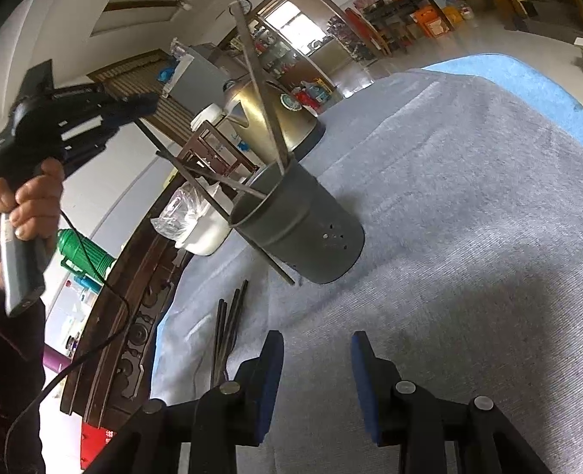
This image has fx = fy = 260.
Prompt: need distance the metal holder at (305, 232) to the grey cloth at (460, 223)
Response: 11.8 centimeters

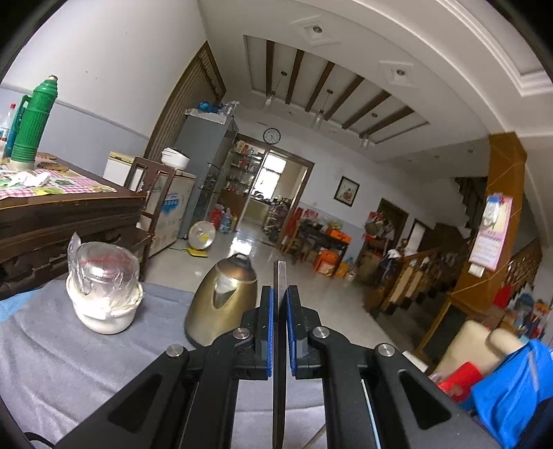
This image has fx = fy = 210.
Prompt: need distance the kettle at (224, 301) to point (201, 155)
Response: 257.2 centimeters

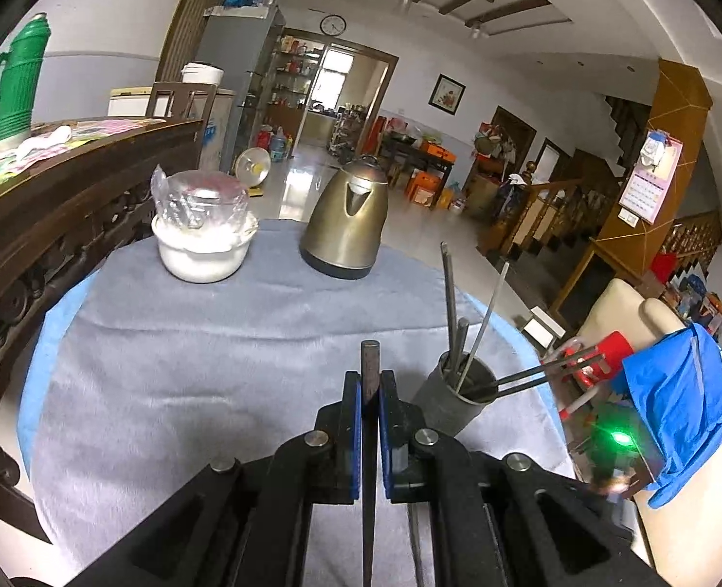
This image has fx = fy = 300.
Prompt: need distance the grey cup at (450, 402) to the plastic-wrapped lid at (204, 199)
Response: 40.3 centimeters

